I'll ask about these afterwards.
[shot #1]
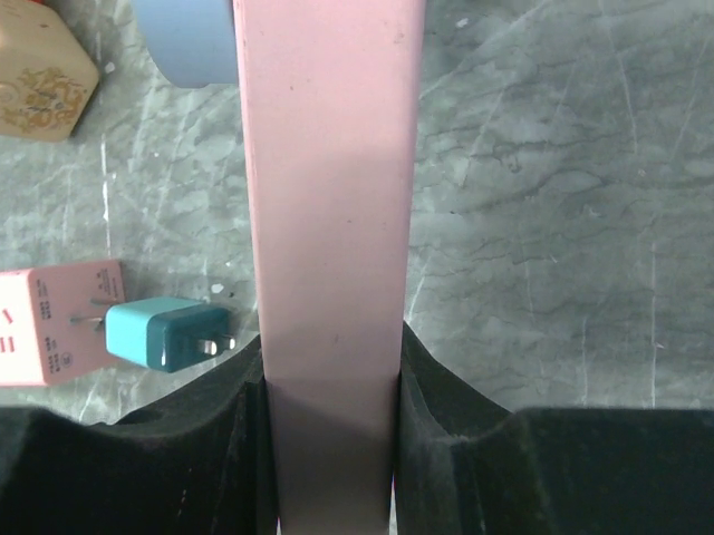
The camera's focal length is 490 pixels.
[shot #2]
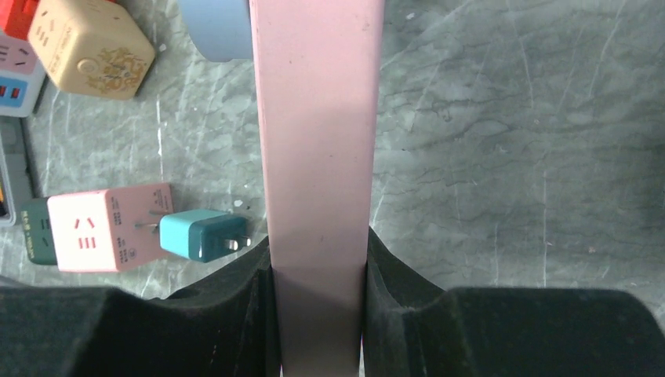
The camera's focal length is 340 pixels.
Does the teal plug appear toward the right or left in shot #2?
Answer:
left
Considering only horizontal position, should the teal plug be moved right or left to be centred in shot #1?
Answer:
right
